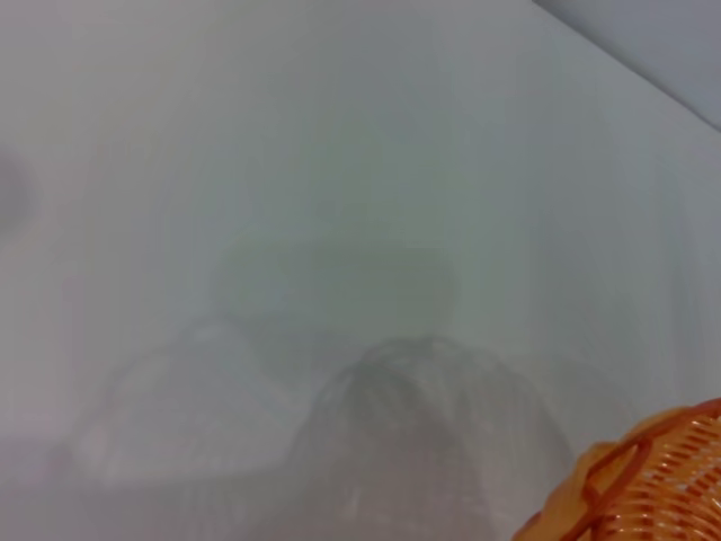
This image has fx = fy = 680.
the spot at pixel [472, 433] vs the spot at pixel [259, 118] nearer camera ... The spot at pixel [259, 118].
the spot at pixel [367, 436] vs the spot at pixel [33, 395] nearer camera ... The spot at pixel [33, 395].
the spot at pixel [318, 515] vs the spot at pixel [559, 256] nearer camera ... The spot at pixel [318, 515].
